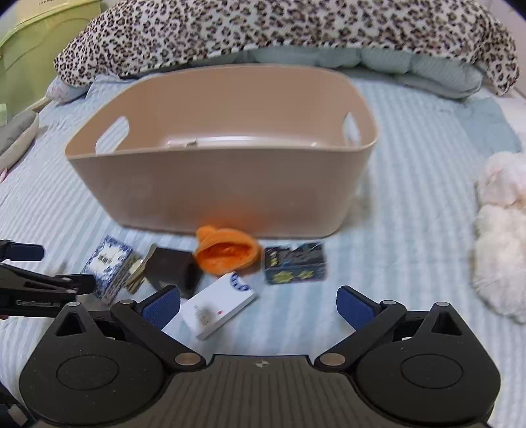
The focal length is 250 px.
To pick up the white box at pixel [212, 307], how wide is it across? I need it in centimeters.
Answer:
3
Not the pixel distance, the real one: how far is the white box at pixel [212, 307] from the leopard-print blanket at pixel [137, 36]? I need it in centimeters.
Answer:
79
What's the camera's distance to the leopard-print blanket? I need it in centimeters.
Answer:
50
